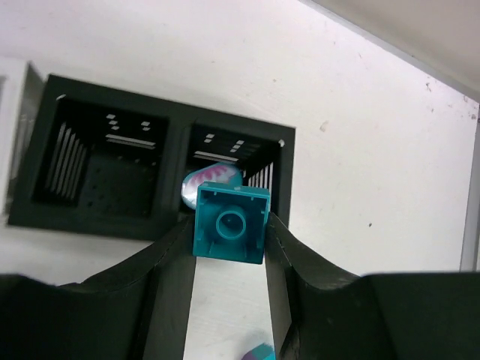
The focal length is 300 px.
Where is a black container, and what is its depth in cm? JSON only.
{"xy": [112, 153], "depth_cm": 30.6}
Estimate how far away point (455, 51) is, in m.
0.474
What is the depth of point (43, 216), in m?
0.187
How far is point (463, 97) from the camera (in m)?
0.503
